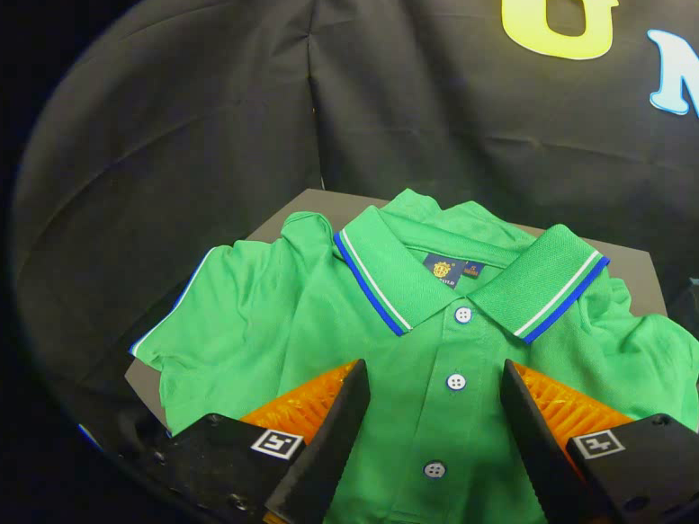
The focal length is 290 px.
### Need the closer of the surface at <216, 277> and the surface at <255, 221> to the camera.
surface at <216, 277>

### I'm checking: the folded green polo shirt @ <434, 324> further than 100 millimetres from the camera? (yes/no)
yes

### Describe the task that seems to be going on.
Handling or folding a shirt

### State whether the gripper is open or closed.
The gripper is open, with a wide gap between its fingers.

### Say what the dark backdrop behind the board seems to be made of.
Black fabric

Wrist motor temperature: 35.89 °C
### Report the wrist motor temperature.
35.89 °C

